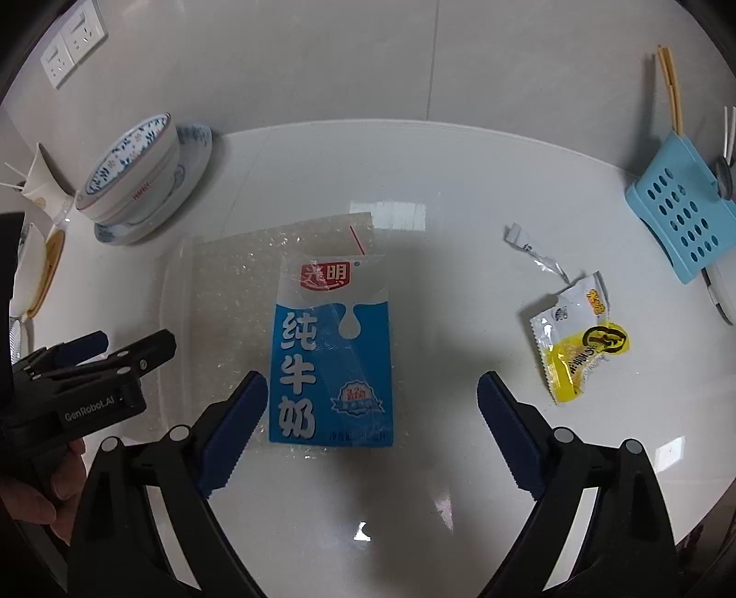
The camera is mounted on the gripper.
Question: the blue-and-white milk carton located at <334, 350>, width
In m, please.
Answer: 0.063 metres.

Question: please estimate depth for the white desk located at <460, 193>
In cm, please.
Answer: 24.1 centimetres.

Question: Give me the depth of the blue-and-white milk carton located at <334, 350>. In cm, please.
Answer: 14.3 centimetres.

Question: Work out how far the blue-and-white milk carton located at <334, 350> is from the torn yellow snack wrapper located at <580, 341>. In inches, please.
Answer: 7.3 inches.

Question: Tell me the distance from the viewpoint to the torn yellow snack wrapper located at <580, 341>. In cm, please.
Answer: 17.8 centimetres.

